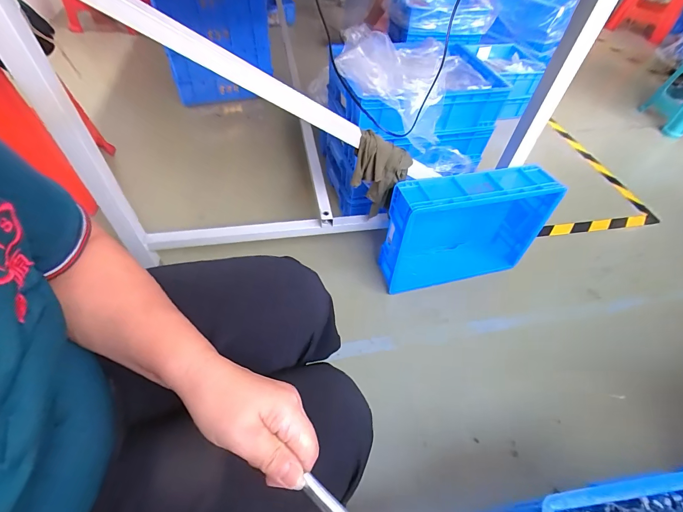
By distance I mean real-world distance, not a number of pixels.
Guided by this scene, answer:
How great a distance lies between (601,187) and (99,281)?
1.538 meters

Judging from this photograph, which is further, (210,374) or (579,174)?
(579,174)

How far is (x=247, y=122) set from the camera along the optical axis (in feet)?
4.851

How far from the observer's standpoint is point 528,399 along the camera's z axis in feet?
2.588

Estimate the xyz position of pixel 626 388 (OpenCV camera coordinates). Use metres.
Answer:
(0.679, 0.315, 0.809)

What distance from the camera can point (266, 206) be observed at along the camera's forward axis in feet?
5.279

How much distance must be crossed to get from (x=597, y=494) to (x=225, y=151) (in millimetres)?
1676

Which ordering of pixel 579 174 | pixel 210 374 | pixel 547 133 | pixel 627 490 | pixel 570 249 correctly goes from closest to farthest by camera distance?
pixel 210 374 → pixel 627 490 → pixel 570 249 → pixel 579 174 → pixel 547 133

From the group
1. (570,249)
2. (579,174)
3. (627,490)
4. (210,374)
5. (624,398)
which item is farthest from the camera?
(579,174)

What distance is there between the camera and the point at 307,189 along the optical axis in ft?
4.812

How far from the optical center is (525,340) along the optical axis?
33.87 inches

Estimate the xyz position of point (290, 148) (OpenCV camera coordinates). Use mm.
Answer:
(-217, -457, 1444)

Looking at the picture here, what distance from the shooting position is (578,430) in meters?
0.747

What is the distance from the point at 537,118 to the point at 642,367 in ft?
2.156

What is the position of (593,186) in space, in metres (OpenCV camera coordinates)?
(0.930, -0.256, 1.255)

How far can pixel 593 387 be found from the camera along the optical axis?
2.667ft

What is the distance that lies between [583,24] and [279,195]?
1200mm

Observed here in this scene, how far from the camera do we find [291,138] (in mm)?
1427

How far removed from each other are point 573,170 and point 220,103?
1477 millimetres

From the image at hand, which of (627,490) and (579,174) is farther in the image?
(579,174)

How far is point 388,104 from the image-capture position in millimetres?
751

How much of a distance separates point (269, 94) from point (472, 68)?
0.557m
